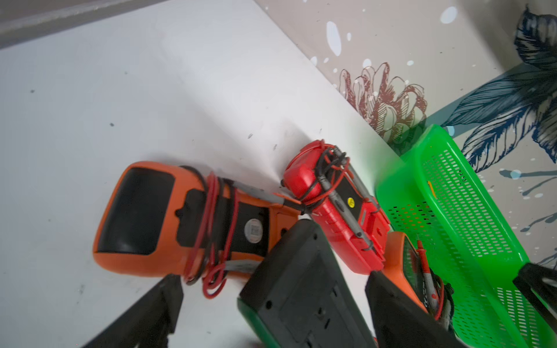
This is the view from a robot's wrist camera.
Looking at the gripper, is the dark green multimeter at column 300, row 295 off to its left or its right?

right

How far does the arm still need to advance before the fingertips are even with the dark green multimeter at column 300, row 295, in cm?

2.8

